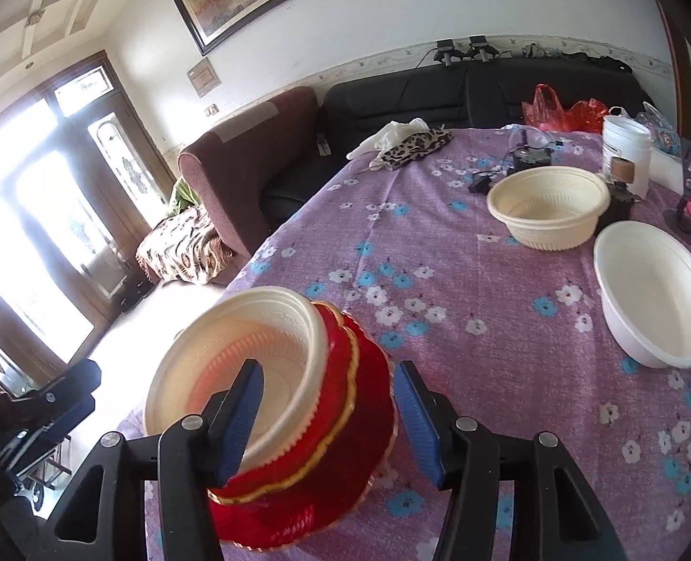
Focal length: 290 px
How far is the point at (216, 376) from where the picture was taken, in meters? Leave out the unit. 0.214
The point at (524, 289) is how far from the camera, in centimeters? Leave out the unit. 23.9
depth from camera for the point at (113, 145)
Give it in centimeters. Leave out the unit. 205.3
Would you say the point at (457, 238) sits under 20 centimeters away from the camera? no
